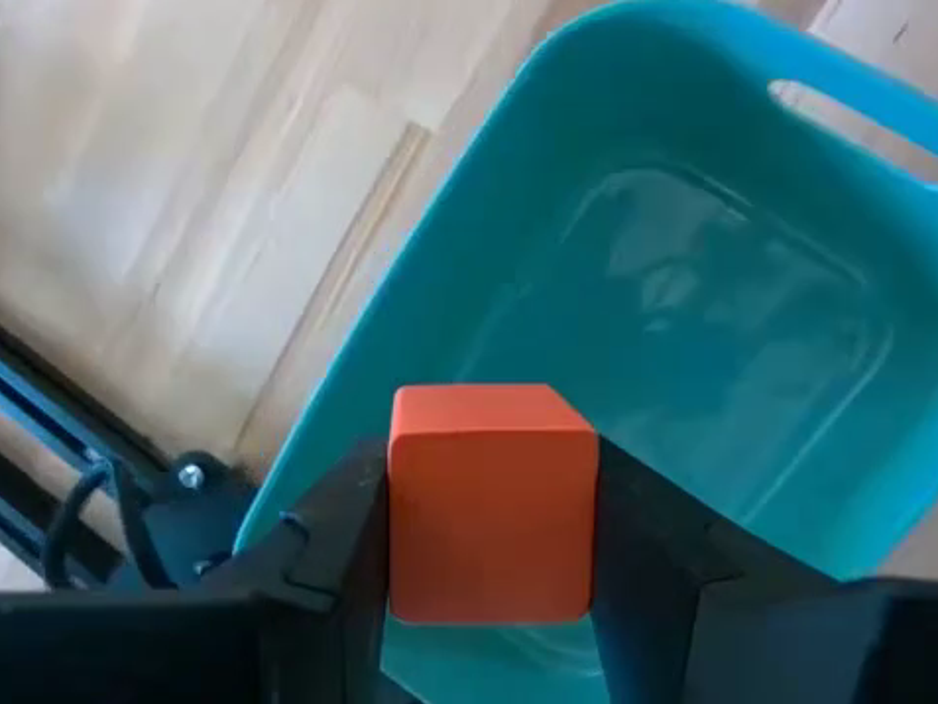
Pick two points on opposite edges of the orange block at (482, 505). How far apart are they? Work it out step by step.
Physical span ≈ 2.8 cm
Edge pixels: (390, 505), (594, 505)
Apparent span = 594 - 390 = 204 px
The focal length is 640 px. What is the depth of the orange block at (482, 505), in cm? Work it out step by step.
Depth = focal length × physical span / apparent span = 640 × 2.8 / 204 = 8.8 cm
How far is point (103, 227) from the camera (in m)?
0.273
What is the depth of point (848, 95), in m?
0.136
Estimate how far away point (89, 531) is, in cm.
28.7
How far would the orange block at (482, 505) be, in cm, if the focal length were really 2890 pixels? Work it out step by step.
Depth = focal length × physical span / apparent span = 2890 × 2.8 / 204 = 39.7 cm
